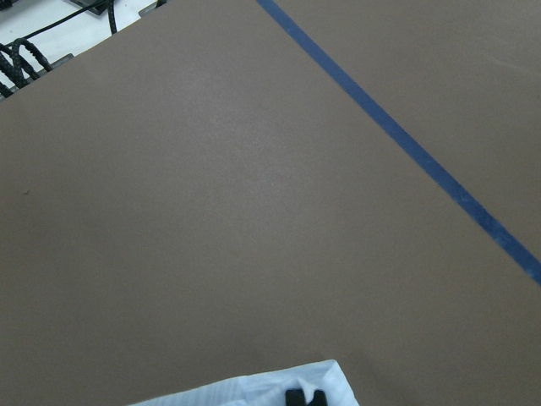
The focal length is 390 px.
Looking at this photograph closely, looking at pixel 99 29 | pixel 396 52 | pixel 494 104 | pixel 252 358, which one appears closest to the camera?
pixel 252 358

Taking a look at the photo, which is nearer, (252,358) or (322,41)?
(252,358)

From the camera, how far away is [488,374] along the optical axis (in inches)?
7.81

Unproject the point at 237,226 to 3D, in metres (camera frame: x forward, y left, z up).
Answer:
(0.238, 0.021, -0.015)

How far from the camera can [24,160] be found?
0.265 meters

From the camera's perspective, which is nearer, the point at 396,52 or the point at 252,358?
the point at 252,358

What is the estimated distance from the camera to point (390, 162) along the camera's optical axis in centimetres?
24.5

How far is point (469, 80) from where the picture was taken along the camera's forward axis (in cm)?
26.1

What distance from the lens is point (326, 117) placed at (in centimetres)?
26.0

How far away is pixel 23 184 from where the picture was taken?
25.8 centimetres

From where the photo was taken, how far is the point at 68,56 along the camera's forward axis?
40.5 cm

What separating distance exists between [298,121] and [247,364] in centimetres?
15.3

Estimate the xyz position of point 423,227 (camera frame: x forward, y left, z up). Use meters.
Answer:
(0.228, -0.088, -0.015)

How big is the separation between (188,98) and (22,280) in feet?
0.510

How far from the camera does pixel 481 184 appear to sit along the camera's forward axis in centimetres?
23.5

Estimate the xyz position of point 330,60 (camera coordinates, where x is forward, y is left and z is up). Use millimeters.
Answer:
(276, -41, 100)

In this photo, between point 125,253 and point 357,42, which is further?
point 357,42

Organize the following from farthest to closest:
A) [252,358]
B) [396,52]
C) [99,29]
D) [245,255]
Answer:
[99,29] > [396,52] > [245,255] > [252,358]

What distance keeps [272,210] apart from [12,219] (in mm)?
167

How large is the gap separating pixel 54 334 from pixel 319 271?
15.6 centimetres

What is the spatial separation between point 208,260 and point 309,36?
176 mm

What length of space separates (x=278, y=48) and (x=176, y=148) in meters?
0.104

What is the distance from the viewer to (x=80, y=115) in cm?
27.5
